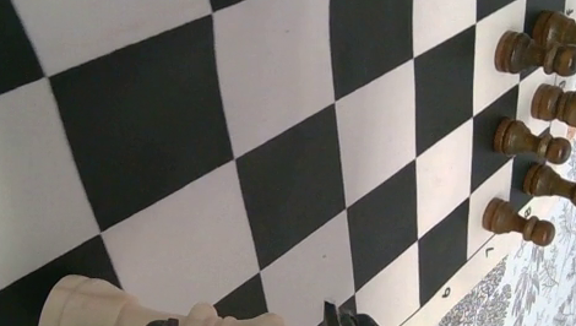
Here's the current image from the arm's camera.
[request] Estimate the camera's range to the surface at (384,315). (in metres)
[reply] 0.208
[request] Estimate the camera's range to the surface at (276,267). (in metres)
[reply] 0.153
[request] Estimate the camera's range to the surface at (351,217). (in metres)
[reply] 0.173
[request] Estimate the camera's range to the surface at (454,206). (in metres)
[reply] 0.221
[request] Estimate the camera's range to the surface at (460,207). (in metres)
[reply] 0.227
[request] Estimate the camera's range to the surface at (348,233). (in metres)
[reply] 0.174
